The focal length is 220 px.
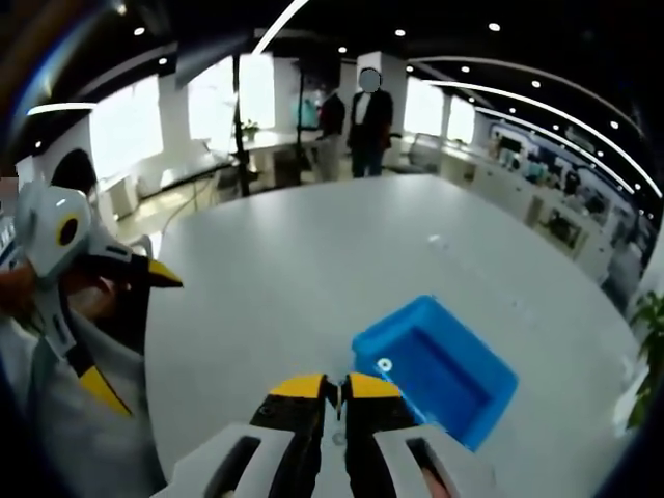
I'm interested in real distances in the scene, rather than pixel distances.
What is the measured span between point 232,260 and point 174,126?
12.528 feet

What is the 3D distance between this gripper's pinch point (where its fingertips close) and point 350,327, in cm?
16.5

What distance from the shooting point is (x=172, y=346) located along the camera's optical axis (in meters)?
0.23

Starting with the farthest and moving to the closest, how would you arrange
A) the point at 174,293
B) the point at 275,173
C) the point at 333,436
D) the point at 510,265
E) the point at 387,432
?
the point at 275,173, the point at 510,265, the point at 174,293, the point at 333,436, the point at 387,432

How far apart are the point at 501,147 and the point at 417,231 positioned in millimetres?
4304

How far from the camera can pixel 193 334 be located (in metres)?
0.26

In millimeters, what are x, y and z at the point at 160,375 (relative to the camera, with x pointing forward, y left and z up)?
(196, 230, -145)

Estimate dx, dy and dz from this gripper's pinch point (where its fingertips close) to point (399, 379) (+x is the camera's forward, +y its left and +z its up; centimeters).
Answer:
(10.1, -7.2, -7.1)

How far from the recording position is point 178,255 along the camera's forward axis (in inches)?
15.53

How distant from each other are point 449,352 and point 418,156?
249.1 cm

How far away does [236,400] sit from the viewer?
19.5cm

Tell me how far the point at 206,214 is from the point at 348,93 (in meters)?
3.70

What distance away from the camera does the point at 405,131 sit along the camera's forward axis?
3.59m

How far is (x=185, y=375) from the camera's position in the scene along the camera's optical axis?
0.21 m

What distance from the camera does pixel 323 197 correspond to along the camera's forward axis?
63.8 cm

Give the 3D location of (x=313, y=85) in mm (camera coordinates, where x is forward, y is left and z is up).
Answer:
(1350, 169, 1463)

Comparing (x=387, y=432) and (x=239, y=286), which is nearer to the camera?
(x=387, y=432)

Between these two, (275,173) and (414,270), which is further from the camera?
(275,173)

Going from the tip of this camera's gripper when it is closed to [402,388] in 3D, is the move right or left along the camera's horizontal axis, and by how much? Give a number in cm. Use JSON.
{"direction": "right", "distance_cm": 7.3}

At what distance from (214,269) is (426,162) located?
244.9 cm

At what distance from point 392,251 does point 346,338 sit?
0.22 m

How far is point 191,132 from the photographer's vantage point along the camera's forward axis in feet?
8.28

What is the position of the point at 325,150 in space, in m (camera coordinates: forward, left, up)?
(2.119, 0.100, 1.214)

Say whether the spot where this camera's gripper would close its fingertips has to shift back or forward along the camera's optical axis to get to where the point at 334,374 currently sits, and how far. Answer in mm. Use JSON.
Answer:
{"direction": "forward", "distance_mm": 110}

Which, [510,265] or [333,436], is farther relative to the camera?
[510,265]

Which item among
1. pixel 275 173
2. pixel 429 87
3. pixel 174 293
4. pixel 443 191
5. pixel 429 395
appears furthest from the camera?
pixel 429 87

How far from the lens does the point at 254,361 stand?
0.783 ft
